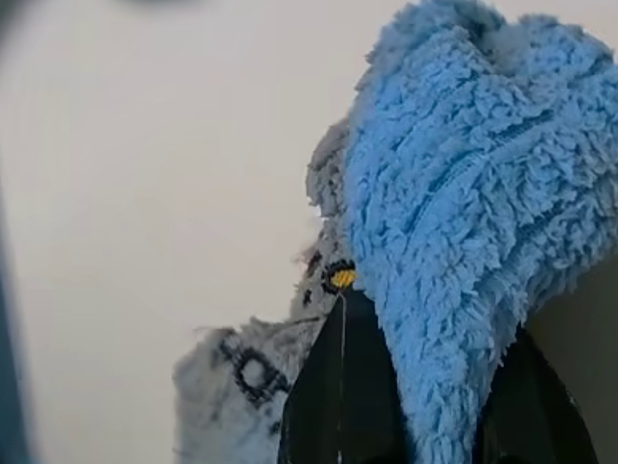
[request] Which one is farther, camera-wise: the point at column 493, row 323 or the point at column 126, row 313?
[reply] the point at column 126, row 313
[request] distance camera the point at column 38, row 242
[reply] The camera is 11.8 in from the point at column 38, row 242.
[request] Depth to the point at column 231, row 420, please.
[reply] Depth: 4.5 in.
[request] How do the point at column 448, row 294 and the point at column 116, row 245 compare, which is closer to the camera?
[reply] The closer one is the point at column 448, row 294.
[request] What's the camera depth reading for the point at column 604, row 290?
[reply] Somewhere near 5.3 in.
